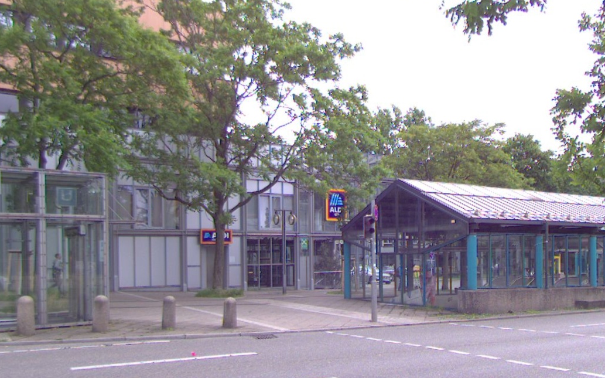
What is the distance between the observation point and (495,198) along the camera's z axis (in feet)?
70.5

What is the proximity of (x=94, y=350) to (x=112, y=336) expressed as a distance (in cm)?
213

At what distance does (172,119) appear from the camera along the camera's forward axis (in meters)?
23.4

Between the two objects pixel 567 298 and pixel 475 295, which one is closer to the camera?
pixel 475 295

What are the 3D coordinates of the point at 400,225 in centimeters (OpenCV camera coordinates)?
(367, 130, 2130)

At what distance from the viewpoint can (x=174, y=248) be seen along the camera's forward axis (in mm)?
29934

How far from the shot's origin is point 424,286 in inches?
808

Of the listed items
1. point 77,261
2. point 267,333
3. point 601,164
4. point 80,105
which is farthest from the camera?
point 80,105

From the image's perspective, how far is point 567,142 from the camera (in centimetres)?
480

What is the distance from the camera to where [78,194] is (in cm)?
1674

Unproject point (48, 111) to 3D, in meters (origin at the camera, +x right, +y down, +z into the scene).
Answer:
(-6.66, -1.91, 16.35)

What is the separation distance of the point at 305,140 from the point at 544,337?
16729mm

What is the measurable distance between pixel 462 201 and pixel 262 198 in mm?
15343

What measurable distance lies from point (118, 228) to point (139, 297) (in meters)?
7.58

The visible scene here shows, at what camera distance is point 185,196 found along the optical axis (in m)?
26.9

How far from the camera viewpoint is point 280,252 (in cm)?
2781

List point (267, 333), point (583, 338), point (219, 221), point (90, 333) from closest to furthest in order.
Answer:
point (583, 338)
point (90, 333)
point (267, 333)
point (219, 221)

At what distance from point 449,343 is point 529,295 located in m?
10.4

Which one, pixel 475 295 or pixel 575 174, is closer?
pixel 575 174

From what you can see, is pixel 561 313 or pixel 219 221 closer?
pixel 561 313

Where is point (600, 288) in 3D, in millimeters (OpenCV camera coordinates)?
(11788, 3724, 21554)

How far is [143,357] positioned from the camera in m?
9.48

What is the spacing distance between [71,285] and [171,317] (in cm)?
261
